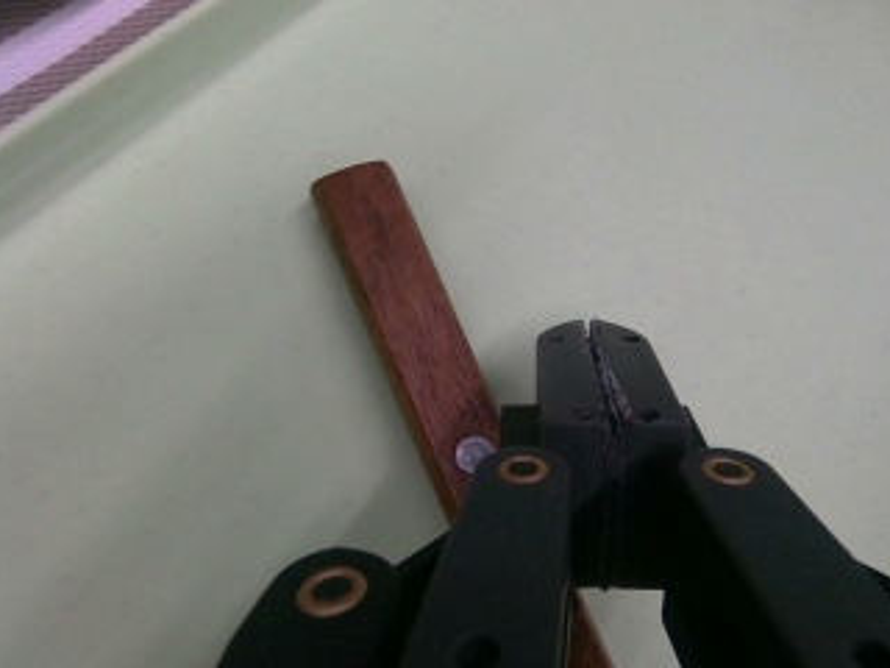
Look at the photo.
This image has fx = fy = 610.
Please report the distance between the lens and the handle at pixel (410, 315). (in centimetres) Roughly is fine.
11 centimetres
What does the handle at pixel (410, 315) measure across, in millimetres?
14 millimetres
